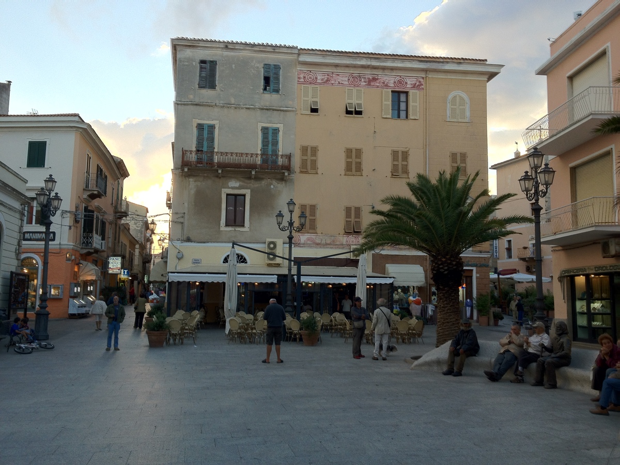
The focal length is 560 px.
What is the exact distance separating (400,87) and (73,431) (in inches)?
1071

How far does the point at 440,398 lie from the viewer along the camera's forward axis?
351 inches

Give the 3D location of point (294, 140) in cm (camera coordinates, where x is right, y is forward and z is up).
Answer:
(-83, 2969, 485)

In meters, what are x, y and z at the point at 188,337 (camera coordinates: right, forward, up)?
(-4.12, 19.02, -3.56)

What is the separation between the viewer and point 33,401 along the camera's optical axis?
8.39 metres

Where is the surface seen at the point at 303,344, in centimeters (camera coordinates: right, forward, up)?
(-20, 1720, -343)

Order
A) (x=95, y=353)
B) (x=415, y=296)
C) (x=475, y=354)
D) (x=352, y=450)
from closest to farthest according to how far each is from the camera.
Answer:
(x=352, y=450) → (x=475, y=354) → (x=95, y=353) → (x=415, y=296)

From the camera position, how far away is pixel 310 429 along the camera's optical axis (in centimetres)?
684

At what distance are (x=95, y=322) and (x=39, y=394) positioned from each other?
1943cm

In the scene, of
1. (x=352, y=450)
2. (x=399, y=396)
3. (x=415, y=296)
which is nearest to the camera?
(x=352, y=450)

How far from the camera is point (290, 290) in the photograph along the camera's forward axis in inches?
739

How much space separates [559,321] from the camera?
9.97 meters

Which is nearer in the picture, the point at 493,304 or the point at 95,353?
the point at 95,353

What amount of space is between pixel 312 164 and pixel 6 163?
16.6m

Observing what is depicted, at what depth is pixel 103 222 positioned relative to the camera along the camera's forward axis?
38.2 m

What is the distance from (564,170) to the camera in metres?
18.3

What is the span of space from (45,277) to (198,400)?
10981 mm

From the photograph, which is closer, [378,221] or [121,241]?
[378,221]

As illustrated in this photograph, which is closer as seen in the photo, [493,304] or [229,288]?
[229,288]

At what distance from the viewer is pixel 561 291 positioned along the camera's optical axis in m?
18.2

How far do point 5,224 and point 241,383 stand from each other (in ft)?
40.5

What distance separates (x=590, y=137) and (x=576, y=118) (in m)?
0.78

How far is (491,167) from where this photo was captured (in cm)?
5072
